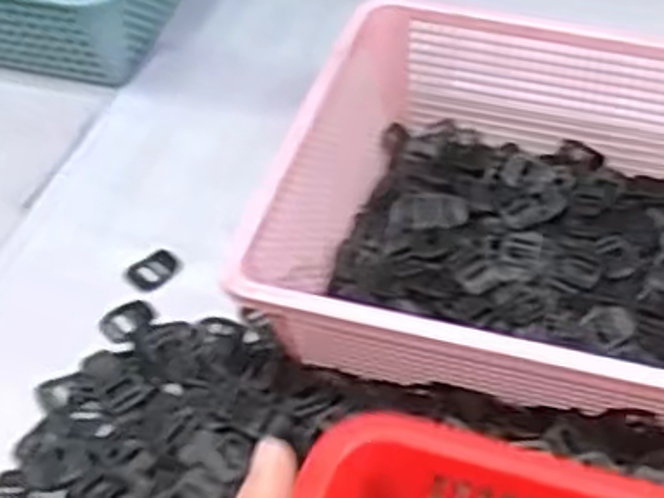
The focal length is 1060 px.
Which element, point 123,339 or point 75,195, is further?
point 75,195

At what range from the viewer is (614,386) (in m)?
0.648

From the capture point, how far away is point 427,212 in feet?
2.703

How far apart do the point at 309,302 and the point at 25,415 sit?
228 mm

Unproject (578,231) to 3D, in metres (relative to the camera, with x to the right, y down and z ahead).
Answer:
(0.187, -0.014, 0.795)

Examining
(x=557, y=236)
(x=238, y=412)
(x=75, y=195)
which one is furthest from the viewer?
(x=75, y=195)

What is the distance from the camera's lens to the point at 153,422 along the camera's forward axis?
728 mm

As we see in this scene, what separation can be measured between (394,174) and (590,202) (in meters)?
0.157

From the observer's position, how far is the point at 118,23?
95.7 centimetres

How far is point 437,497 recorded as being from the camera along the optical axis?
548 millimetres

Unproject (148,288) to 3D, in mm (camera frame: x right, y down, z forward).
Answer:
(-140, 31, 838)

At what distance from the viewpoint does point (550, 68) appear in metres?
0.837

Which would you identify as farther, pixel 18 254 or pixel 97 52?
pixel 97 52

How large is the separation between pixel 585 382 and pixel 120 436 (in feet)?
1.033

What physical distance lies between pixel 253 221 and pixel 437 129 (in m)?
0.251

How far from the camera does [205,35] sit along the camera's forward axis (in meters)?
1.064

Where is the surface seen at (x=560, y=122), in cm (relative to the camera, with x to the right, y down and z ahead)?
(18.5, -10.3, 85.0)

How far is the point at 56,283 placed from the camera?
2.727 feet

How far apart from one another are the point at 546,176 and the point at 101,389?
374mm

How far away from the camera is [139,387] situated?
768 mm

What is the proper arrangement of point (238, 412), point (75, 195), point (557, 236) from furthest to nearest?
point (75, 195) → point (557, 236) → point (238, 412)

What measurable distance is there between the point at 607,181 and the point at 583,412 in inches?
9.85

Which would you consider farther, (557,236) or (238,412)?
(557,236)
